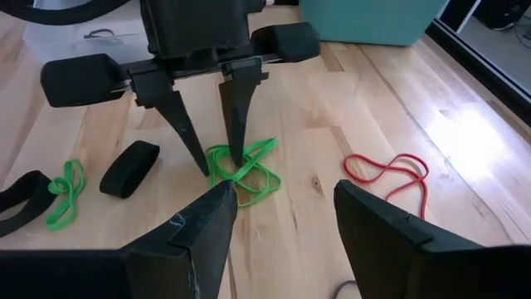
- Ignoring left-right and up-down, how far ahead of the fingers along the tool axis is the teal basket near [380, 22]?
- Around 12.3 inches
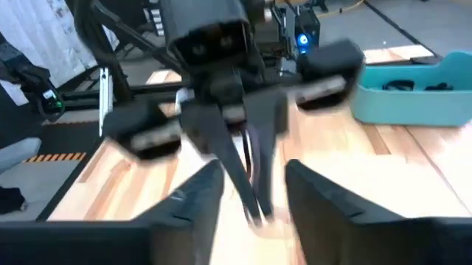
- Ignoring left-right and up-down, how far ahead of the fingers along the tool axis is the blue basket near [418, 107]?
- Around 10.6 inches
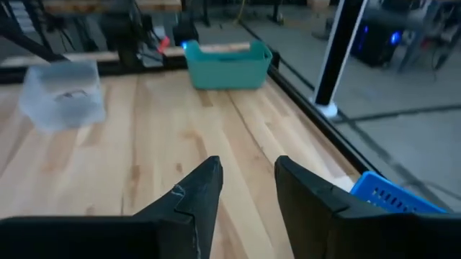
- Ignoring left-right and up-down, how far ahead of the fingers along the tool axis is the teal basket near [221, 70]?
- Around 17.6 inches
